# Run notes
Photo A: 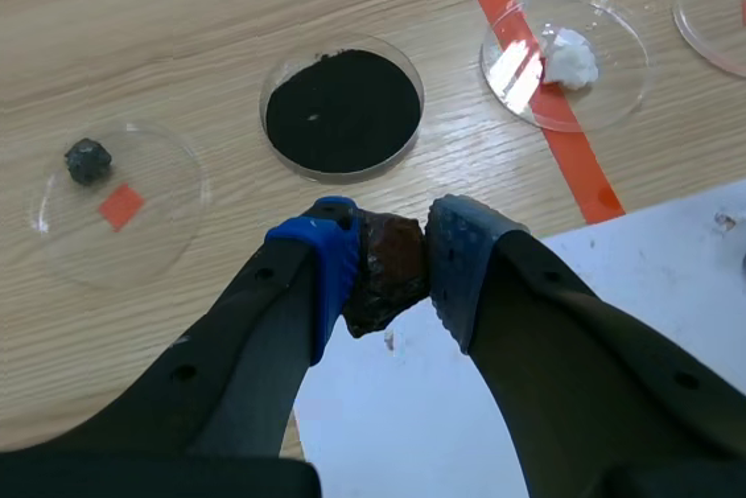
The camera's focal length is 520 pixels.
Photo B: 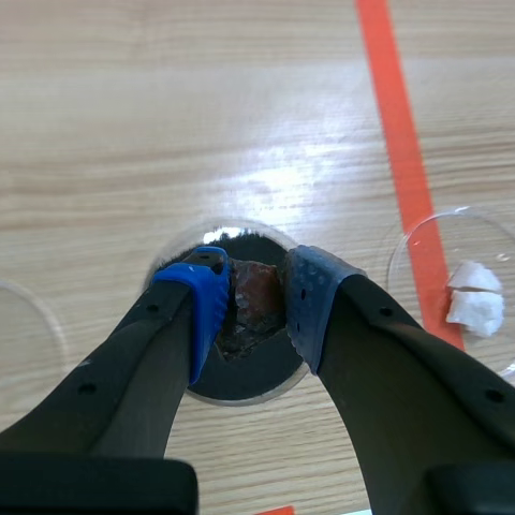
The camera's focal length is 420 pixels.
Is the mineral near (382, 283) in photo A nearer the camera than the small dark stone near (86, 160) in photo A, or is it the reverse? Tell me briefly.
The mineral.
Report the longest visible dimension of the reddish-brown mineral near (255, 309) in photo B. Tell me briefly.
I'd guess 3.3 cm.
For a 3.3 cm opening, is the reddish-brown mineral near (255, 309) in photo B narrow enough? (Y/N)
Y
